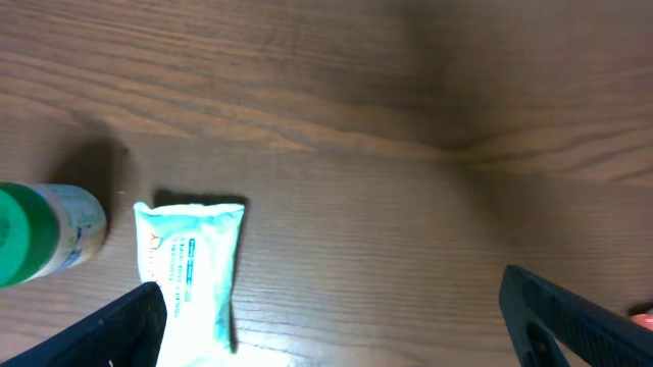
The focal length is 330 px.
From fingertips to the pale green pouch, what's the distance, in cm? Number only. Answer: 19.3
Give me the side offset to the jar, measured from the fingertips. Use cm. Number only. Count right as positive. Answer: -17.5
What's the remaining forward stroke to the jar, in cm? Number only. Answer: 10.9
